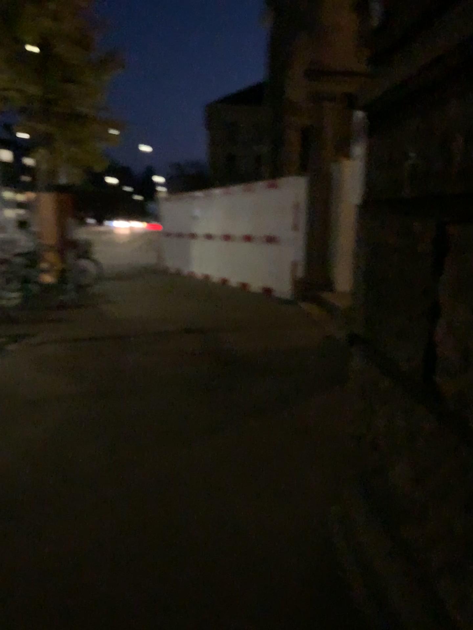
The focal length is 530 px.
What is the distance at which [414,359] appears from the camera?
153cm

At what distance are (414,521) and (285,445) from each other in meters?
1.77

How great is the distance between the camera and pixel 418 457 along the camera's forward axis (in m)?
1.50

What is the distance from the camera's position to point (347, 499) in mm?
2256

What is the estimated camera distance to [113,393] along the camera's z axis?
14.0ft

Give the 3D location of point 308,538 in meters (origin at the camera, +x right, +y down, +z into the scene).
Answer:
(0.31, 1.00, 2.30)

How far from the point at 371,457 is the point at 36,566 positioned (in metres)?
1.40

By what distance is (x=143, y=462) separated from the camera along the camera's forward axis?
3.05m

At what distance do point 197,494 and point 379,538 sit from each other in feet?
3.63

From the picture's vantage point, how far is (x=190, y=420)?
369 centimetres

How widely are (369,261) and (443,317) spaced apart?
24.1 inches

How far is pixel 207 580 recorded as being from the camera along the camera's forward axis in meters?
2.04

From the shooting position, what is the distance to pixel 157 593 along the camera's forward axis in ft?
6.48

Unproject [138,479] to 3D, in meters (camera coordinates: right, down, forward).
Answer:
(-0.52, 0.92, 2.84)

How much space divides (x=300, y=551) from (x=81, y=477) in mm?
1294

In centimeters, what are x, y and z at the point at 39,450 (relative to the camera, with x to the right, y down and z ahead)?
(-119, 86, 322)

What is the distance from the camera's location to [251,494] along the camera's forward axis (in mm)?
2684
